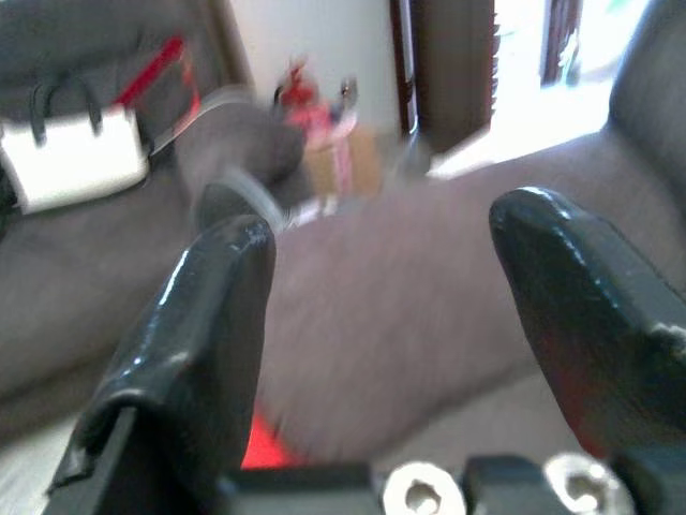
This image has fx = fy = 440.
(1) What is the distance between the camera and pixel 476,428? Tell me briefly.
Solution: It's about 42 cm away.
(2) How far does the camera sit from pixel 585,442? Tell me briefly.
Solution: 7 cm.
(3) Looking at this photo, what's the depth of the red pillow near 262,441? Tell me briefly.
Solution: The red pillow near 262,441 sits about 42 cm away.
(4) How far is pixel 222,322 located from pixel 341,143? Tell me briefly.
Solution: I get 119 cm.
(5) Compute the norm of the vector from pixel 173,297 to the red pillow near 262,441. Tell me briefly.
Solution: I get 41 cm.
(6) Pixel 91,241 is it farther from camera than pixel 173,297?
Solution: yes
